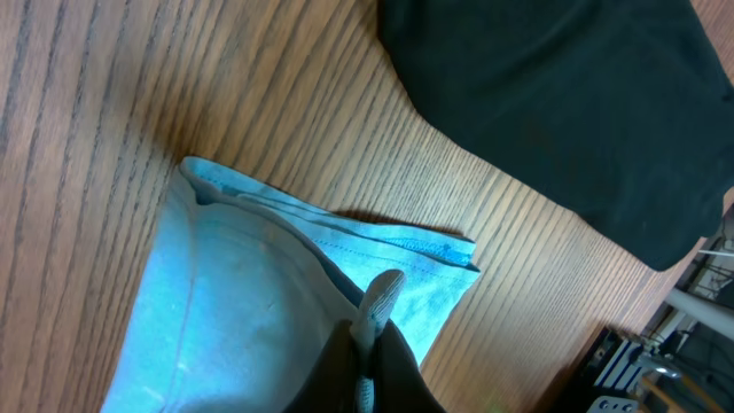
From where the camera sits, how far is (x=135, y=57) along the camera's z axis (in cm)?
15.5

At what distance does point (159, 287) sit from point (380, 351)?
148 millimetres

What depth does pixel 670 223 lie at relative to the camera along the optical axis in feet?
0.963

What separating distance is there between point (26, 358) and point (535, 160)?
299 millimetres

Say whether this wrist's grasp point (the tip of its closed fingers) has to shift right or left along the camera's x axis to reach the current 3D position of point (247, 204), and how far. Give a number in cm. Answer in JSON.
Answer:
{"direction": "left", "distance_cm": 5.7}

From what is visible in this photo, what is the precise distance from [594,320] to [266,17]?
1.154ft

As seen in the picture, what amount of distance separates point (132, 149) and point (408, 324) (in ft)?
0.626

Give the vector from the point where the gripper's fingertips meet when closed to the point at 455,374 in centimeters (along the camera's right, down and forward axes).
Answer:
(7.3, 9.9, 19.8)

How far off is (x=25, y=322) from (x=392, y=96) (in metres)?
0.212

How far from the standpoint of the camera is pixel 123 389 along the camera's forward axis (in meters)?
0.203

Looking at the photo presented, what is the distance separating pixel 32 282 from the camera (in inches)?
6.79

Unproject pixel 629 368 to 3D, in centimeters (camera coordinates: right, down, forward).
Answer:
(24.5, 15.1, 33.9)

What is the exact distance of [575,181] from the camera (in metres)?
0.247

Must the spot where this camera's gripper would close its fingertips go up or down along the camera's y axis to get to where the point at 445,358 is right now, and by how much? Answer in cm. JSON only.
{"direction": "down", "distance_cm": 8.2}

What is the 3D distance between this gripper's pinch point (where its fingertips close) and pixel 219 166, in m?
0.121

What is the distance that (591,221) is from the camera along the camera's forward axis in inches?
10.76

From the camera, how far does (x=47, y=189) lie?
0.529 feet

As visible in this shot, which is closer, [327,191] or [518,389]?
[327,191]

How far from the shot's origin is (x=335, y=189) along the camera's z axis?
0.671 ft

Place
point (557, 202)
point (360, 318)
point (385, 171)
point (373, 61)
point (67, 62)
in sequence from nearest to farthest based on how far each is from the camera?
point (360, 318) → point (67, 62) → point (373, 61) → point (385, 171) → point (557, 202)

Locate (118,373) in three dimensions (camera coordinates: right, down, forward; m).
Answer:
(-0.134, 0.092, 0.201)

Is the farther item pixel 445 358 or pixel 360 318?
pixel 445 358

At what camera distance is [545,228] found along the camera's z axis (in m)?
0.267

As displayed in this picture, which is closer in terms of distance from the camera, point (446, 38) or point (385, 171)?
point (446, 38)

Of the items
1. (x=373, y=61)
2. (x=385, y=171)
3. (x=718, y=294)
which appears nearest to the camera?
(x=373, y=61)

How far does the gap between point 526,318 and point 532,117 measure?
0.546 ft

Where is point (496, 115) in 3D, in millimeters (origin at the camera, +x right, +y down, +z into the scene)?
(73, -50, 206)
